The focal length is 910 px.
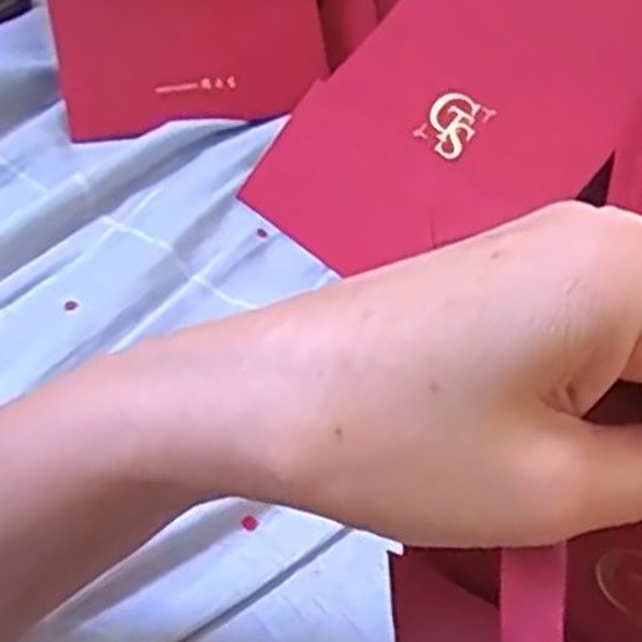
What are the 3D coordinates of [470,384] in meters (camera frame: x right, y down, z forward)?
(0.025, 0.010, 0.147)

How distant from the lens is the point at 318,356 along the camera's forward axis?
0.153 metres

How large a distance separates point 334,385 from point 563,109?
39.9cm

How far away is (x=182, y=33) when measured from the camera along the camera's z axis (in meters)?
0.495

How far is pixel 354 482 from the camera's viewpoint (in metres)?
0.150

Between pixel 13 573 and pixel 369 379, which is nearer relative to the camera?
pixel 369 379

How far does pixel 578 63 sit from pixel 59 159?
28.6cm

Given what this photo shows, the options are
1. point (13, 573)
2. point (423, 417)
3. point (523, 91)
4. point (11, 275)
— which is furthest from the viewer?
point (523, 91)

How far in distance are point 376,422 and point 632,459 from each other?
4.9 centimetres

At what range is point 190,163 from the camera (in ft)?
1.519

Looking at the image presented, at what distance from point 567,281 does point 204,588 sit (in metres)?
0.209

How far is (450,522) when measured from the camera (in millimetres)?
151

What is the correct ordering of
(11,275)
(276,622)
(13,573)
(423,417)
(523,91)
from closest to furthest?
(423,417) → (13,573) → (276,622) → (11,275) → (523,91)

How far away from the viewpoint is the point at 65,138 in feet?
1.579

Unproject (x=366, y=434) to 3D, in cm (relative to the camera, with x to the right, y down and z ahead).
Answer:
(0.8, 1.9, 14.8)

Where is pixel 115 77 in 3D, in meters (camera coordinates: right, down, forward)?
(-0.108, -0.129, 0.490)

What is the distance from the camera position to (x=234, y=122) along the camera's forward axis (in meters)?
0.485

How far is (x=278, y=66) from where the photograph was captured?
0.505 m

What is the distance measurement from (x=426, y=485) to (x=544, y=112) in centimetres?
39.5

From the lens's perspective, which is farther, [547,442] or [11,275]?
[11,275]

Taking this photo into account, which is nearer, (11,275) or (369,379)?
(369,379)

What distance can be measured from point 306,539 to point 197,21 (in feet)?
0.987

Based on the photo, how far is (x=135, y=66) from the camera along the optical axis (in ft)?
1.617
